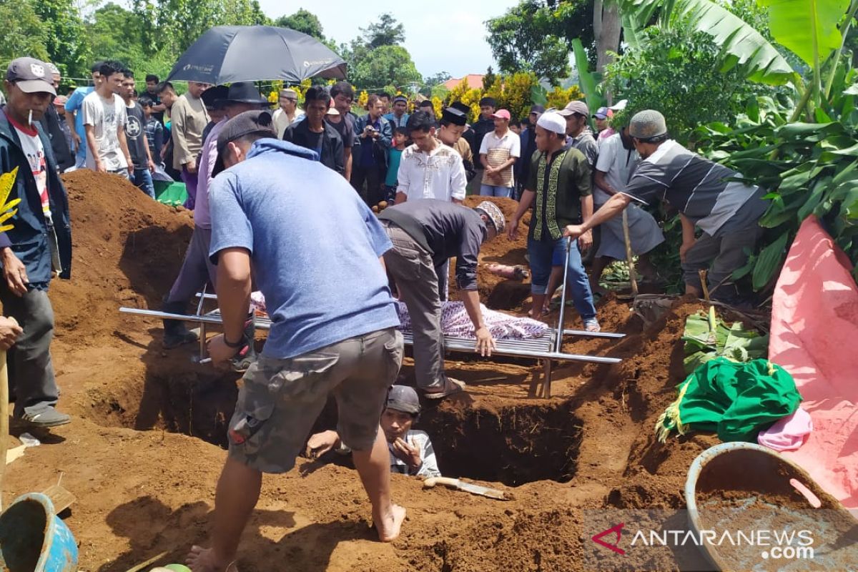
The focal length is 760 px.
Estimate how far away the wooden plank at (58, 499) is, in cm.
383.2
